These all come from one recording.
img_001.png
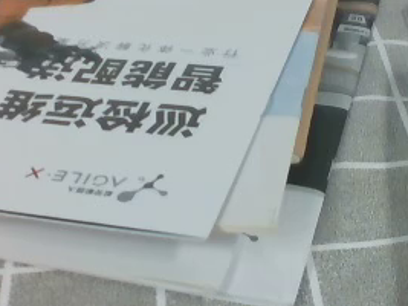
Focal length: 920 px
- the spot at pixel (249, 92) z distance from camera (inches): 13.3
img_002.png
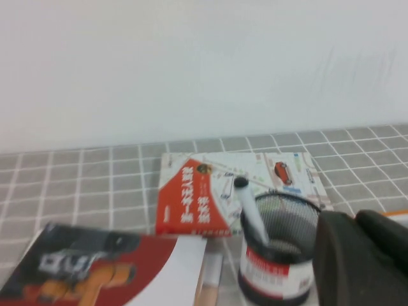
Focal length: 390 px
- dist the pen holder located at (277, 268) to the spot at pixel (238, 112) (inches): 14.2
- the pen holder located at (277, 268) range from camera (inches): 15.3
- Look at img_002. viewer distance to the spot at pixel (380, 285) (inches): 3.1
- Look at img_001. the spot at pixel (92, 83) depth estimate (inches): 13.9
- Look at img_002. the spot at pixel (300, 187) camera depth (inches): 22.9
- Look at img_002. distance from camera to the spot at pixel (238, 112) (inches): 27.3
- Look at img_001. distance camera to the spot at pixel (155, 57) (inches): 14.4
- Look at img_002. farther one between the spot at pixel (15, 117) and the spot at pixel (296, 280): spot at pixel (15, 117)
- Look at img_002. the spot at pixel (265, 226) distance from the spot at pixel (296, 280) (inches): 2.5
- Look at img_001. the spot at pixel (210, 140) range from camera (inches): 12.5
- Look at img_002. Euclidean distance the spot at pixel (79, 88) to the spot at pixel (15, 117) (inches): 4.8
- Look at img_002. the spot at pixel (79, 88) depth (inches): 24.4
